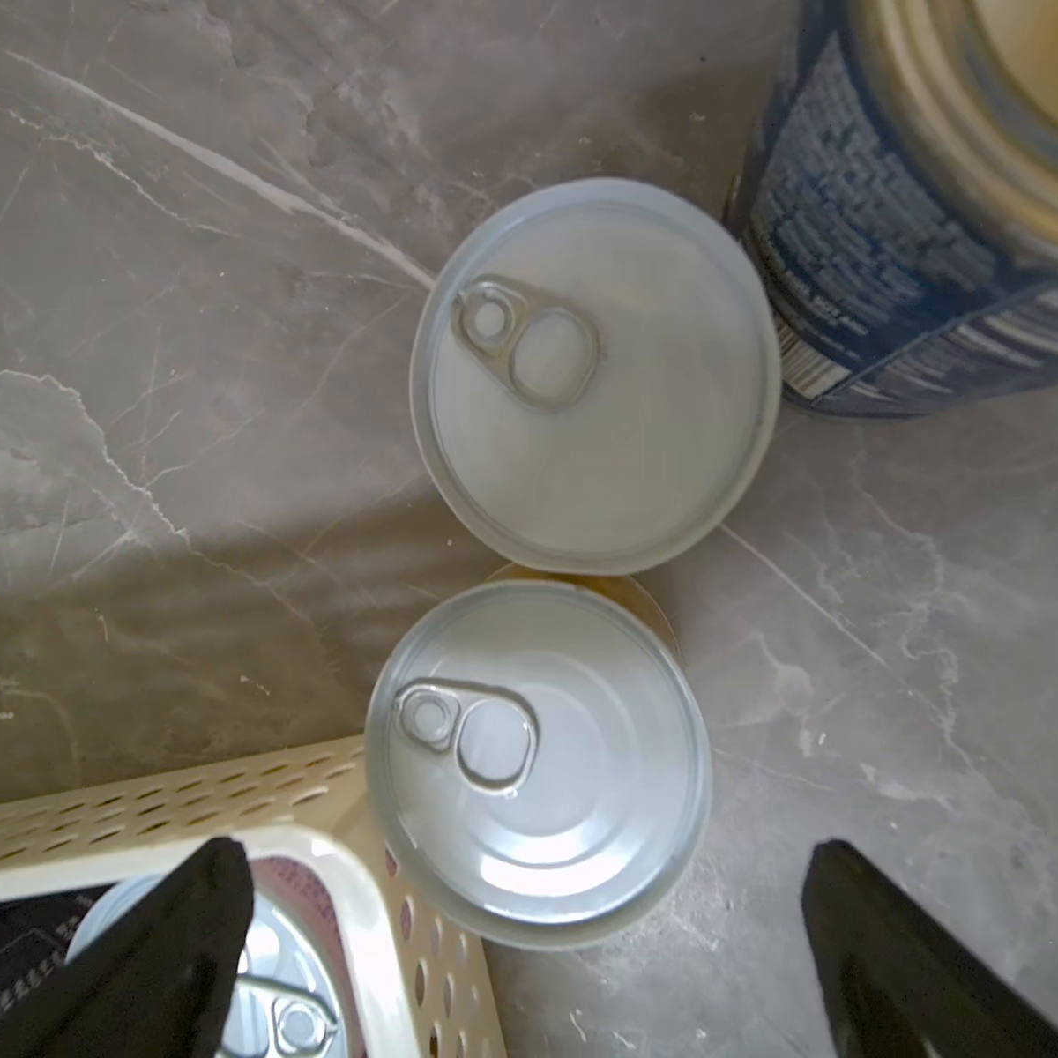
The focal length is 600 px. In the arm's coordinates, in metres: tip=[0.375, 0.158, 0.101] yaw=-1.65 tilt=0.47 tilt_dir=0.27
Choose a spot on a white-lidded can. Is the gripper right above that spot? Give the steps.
White-lidded can: at (536, 740)
Where the gripper would land: (544, 775)
Offset right in the picture ~ -0.002 m
Offset up in the picture ~ 0.007 m
Picture right, in the arm's axes = (cos(yaw), sin(yaw)) = (cos(-1.65), sin(-1.65)) = (-0.079, -0.997)
Picture up, in the arm's axes = (-sin(yaw), cos(yaw)) = (0.997, -0.079)
Move = offset right * picture right + offset up * picture up = -0.002 * (-0.079, -0.997) + 0.007 * (0.997, -0.079) = (0.007, 0.001) m
New position = tip + move = (0.375, 0.158) + (0.007, 0.001) = (0.382, 0.159) m
Distance to move = sqrt(0.007**2 + 0.001**2) = 0.007 m
Lined up (within 0.02 m)? 0.007 < 0.02, so yes
